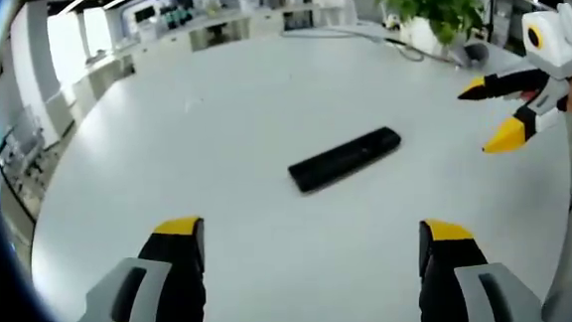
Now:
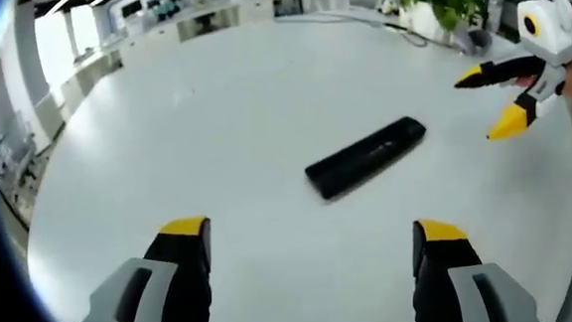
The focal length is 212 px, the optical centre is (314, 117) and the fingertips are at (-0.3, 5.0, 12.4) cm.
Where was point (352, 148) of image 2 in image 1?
[333, 151]
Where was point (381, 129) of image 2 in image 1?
[363, 136]
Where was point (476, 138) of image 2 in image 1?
[468, 150]
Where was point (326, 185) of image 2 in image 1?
[304, 183]
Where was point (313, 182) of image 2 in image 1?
[295, 181]
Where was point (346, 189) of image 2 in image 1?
[319, 187]
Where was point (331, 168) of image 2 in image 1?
[310, 168]
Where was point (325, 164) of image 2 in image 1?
[306, 164]
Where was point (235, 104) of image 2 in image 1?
[238, 113]
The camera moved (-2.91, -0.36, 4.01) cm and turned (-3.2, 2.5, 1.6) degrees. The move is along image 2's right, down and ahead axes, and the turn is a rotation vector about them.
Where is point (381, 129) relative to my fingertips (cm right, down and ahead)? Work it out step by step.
Same point in image 1: (363, 136)
Lens distortion: too large to triangulate
Depth by eye ≈ 23.4 cm
Right of the camera ≈ 7.7 cm
Down from the camera ≈ 1.4 cm
From the fingertips = (right, down, depth) − fingertips = (7.7, 1.4, 23.4) − (-0.3, 5.0, 12.4) = (8.0, -3.6, 11.0) cm
Is that point where the fingertips would close? no
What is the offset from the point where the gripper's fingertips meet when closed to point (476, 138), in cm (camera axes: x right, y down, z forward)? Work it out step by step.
Same point in image 1: (468, 150)
Lens distortion: too large to triangulate
Depth by eye ≈ 22.6 cm
Right of the camera ≈ 22.1 cm
Down from the camera ≈ 2.9 cm
From the fingertips = (right, down, depth) − fingertips = (22.1, 2.9, 22.6) − (-0.3, 5.0, 12.4) = (22.4, -2.1, 10.2) cm
Is that point where the fingertips would close? no
